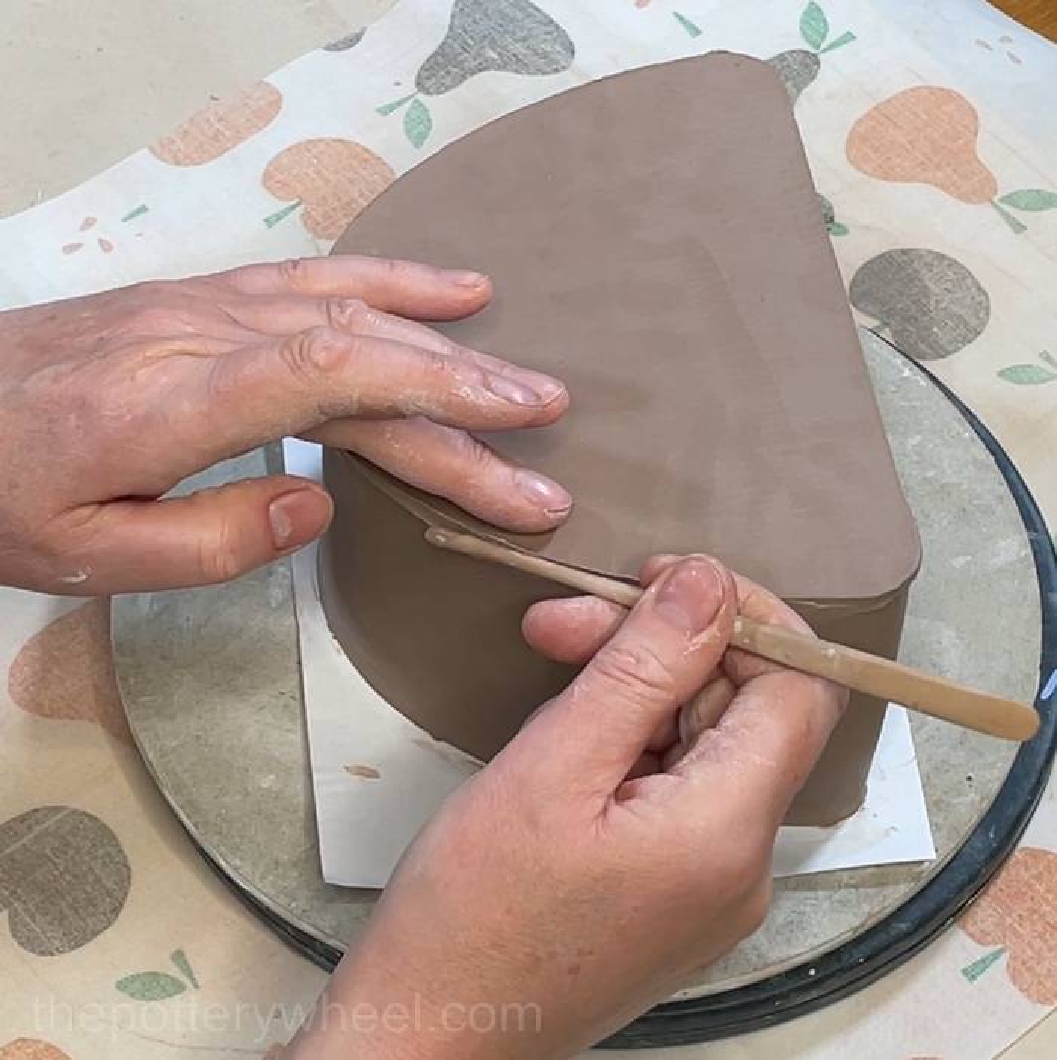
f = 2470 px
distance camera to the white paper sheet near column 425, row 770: 68.0 centimetres
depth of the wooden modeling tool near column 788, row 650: 57.8 centimetres
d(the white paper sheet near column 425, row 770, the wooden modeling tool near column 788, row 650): 14.1 centimetres
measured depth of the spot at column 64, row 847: 69.1 centimetres
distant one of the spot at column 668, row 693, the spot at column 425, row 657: The spot at column 425, row 657
